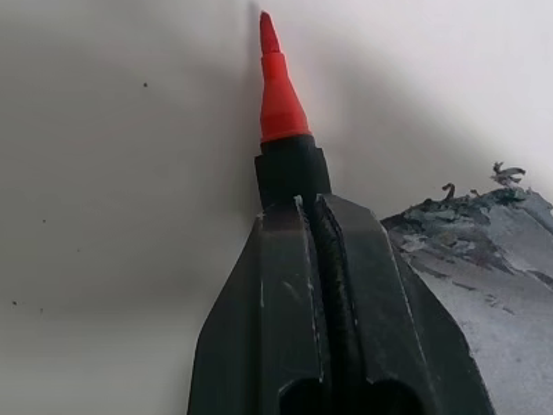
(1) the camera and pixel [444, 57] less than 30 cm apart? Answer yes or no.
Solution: yes
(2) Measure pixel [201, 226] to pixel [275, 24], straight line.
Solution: It's about 48 mm.
